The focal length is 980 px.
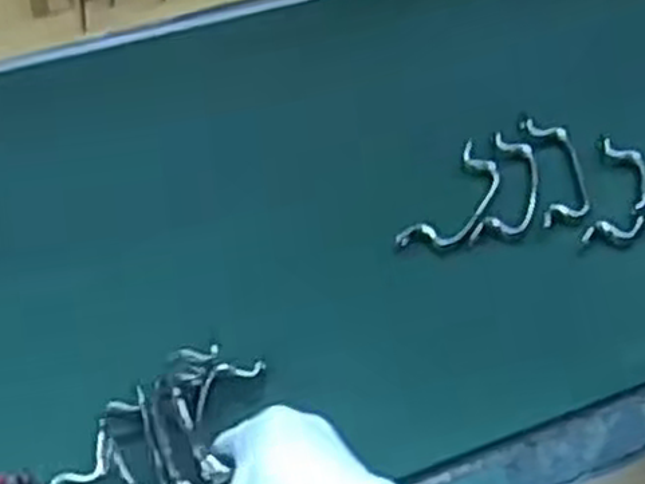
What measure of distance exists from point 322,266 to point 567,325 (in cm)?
25.3

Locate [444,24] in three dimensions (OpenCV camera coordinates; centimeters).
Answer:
(11.4, -20.3, 91.4)

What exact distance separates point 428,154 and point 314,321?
0.641 ft

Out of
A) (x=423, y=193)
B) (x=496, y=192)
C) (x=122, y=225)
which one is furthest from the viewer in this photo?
(x=122, y=225)

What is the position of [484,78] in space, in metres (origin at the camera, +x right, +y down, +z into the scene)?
(0.148, -0.149, 0.898)

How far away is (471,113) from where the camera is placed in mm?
892

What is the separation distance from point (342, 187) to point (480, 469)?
0.406 meters

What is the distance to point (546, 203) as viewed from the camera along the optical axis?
74.2 cm

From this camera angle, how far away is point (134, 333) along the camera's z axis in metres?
0.990

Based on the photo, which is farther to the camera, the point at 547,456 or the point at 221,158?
the point at 221,158

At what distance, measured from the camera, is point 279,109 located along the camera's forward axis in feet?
3.125

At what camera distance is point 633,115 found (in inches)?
32.35

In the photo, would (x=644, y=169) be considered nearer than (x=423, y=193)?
Yes

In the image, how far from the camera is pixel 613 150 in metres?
0.784

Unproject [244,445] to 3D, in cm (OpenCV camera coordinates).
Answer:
(-4.0, 10.5, 51.0)

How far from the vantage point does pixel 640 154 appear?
2.548 feet

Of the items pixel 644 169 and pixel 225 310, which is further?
pixel 225 310

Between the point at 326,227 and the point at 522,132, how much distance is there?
0.743 ft

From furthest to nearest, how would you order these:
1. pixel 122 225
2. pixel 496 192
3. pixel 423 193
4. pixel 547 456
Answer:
pixel 122 225 → pixel 423 193 → pixel 496 192 → pixel 547 456

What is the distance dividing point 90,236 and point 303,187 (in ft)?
0.743

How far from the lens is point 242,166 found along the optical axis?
970 millimetres

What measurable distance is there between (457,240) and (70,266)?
0.445m

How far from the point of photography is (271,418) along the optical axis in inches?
19.84
